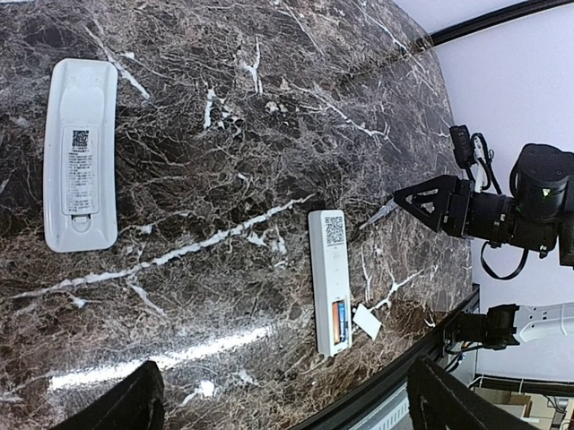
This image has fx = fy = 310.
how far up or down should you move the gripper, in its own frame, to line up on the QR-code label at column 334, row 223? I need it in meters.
0.042 meters down
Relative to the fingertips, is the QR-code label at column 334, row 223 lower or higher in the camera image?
higher
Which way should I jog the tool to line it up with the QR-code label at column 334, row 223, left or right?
right
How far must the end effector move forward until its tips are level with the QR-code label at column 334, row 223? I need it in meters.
0.210 meters
